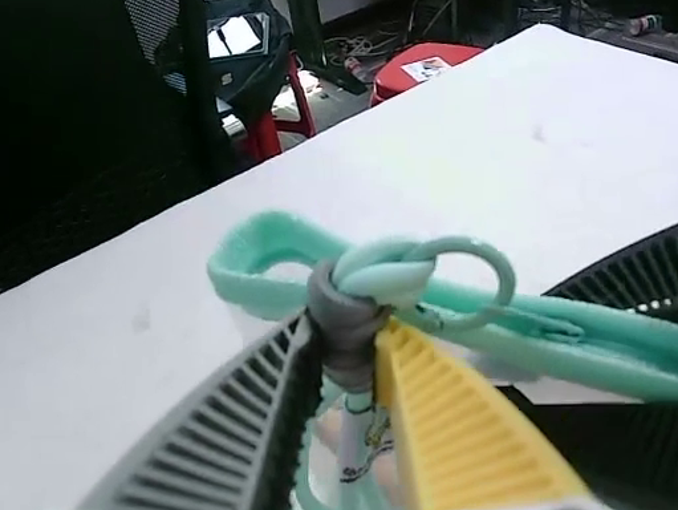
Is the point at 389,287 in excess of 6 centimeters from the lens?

Yes

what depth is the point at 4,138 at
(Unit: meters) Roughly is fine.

0.60 meters or so.

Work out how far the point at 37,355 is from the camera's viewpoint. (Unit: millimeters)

I'd say 441 millimeters.

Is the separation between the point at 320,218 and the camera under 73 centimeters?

Yes

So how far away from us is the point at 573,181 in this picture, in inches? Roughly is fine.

Its depth is about 20 inches.

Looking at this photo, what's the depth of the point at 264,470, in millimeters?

86 millimeters.

